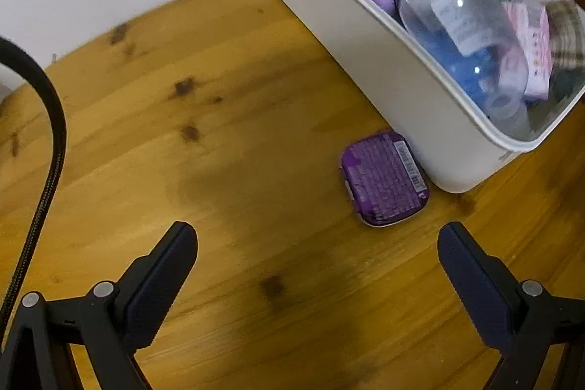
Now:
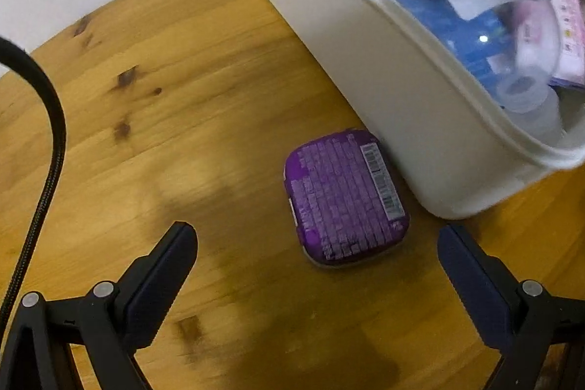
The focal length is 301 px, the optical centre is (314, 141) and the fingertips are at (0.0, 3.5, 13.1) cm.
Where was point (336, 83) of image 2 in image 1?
[367, 96]
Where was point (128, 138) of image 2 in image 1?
[197, 139]
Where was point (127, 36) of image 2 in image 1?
[175, 49]
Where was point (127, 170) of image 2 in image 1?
[200, 165]
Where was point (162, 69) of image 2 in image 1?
[218, 80]
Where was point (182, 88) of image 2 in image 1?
[241, 98]
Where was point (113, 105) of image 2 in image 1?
[174, 110]
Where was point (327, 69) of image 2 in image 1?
[359, 85]
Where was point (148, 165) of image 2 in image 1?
[220, 161]
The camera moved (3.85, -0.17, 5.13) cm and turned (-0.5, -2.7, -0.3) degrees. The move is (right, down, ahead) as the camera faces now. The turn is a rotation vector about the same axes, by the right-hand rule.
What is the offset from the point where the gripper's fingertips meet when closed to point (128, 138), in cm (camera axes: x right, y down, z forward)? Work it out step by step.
Same point in image 1: (197, 139)
Lens distortion: too large to triangulate
Depth ≈ 15.8 cm
Right of the camera ≈ -11.3 cm
Down from the camera ≈ -0.2 cm
From the fingertips = (right, down, depth) − fingertips = (-11.3, -0.2, 15.8) − (0.0, 3.5, 13.1) = (-11.3, -3.7, 2.7) cm
If I closed now, would that point be between the fingertips? no
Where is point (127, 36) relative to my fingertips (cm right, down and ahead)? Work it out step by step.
Same point in image 1: (175, 49)
Lens distortion: too large to triangulate
Depth ≈ 20.5 cm
Right of the camera ≈ -15.7 cm
Down from the camera ≈ -8.8 cm
From the fingertips = (right, down, depth) − fingertips = (-15.7, -8.8, 20.5) − (0.0, 3.5, 13.1) = (-15.7, -12.3, 7.4) cm
If I closed now, would that point be between the fingertips? no
